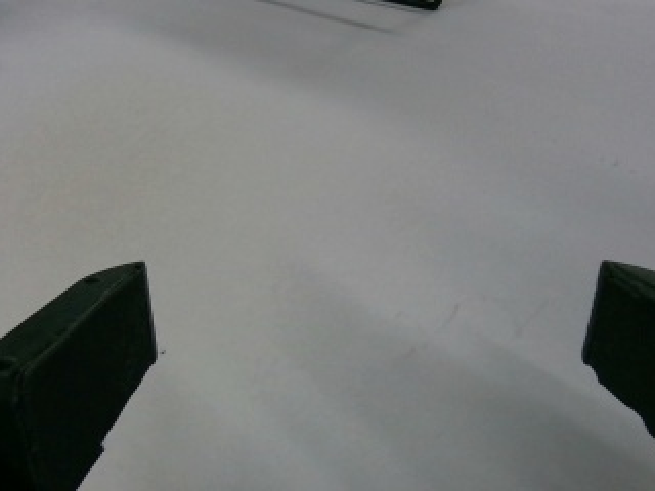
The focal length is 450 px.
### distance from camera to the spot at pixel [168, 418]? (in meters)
0.135 meters

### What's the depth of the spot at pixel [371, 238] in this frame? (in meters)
0.159 meters

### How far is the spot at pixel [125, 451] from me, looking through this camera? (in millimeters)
132 millimeters

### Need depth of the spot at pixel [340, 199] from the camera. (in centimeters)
17.2 centimeters

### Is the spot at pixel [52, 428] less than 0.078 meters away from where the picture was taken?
yes

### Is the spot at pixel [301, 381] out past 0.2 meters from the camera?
no

